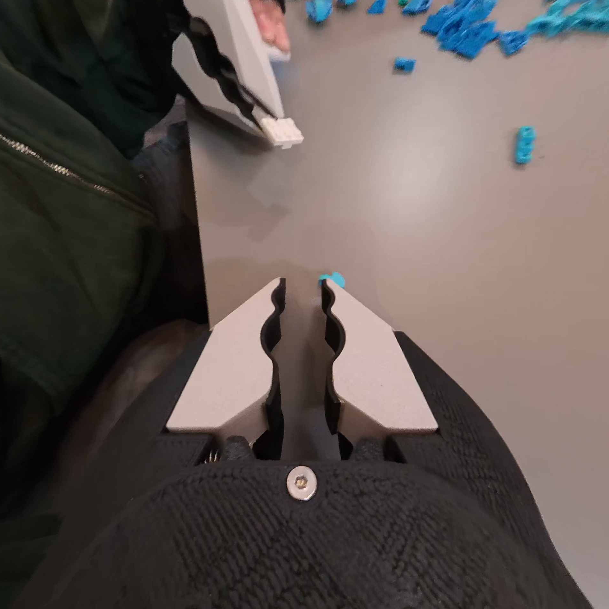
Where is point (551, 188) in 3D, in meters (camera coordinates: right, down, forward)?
(0.164, -0.077, 0.171)

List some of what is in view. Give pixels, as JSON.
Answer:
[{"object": "blue brick", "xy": [333, 278]}]

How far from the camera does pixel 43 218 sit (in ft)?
0.599

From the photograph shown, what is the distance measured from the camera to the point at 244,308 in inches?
4.25

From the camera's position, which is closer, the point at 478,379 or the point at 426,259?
the point at 478,379

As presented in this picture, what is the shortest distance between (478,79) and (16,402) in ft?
1.323

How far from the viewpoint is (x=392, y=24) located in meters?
0.246

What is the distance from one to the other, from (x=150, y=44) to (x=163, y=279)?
0.702ft

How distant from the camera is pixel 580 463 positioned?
121 mm

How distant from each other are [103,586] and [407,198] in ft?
0.687

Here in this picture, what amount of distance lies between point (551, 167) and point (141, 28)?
30.9 cm

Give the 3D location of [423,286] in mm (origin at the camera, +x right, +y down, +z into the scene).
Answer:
(73, -11, 158)

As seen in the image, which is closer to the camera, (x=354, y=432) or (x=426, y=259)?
(x=354, y=432)

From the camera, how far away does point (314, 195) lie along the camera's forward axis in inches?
7.44

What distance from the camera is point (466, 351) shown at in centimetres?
14.3

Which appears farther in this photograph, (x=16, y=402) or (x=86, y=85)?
(x=86, y=85)

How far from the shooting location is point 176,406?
0.226ft

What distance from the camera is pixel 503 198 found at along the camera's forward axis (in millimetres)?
172
